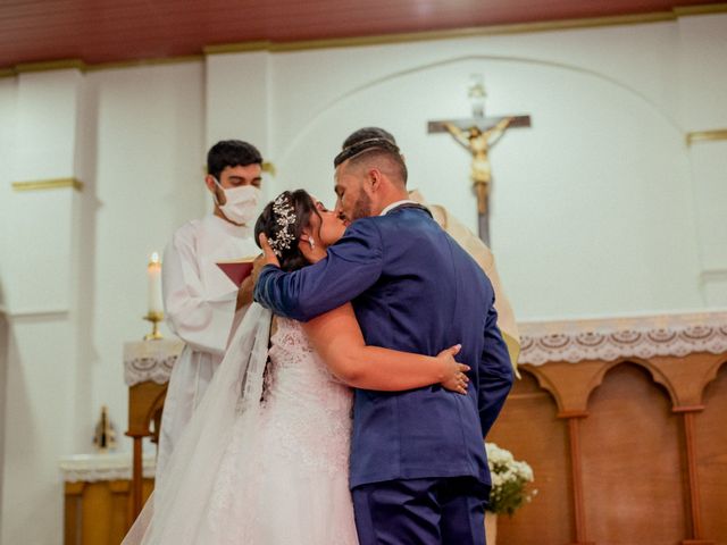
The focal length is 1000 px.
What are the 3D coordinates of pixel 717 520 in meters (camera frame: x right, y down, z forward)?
(1.78, 1.25, 5.02)

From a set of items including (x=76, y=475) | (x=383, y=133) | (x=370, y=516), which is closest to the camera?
(x=370, y=516)

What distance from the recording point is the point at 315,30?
8.85m

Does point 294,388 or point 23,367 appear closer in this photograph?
point 294,388

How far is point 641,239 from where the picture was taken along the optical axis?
8445 millimetres

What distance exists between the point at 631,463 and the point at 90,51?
635 cm

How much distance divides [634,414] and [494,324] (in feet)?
7.03

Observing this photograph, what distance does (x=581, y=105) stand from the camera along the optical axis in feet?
28.7

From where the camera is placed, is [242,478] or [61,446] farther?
[61,446]

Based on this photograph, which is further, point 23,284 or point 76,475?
point 23,284

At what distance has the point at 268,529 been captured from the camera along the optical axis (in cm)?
294

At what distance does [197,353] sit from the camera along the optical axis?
174 inches

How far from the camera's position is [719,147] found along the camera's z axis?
8.33 m

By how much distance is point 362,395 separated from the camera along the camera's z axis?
117 inches

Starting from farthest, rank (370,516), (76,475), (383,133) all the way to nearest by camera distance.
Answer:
(76,475), (383,133), (370,516)

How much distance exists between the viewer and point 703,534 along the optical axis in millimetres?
4969

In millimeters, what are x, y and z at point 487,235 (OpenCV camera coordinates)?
(1052, -312, 8461)

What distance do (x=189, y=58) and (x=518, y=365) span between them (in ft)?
17.6

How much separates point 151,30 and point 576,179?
393 centimetres

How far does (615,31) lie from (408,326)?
21.7 feet

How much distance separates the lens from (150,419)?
17.3 feet

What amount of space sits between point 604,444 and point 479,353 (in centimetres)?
228

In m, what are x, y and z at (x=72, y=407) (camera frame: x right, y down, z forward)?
(-2.51, 1.16, 8.62)
